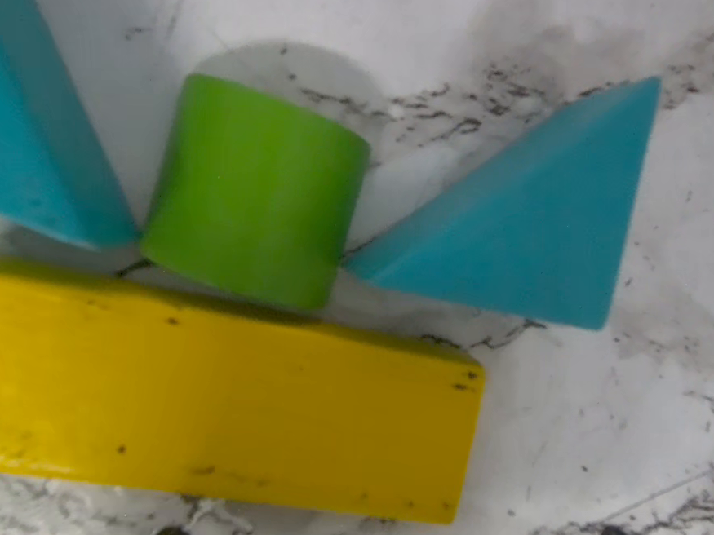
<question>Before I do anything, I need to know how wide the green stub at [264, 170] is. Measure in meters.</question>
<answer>0.032 m</answer>
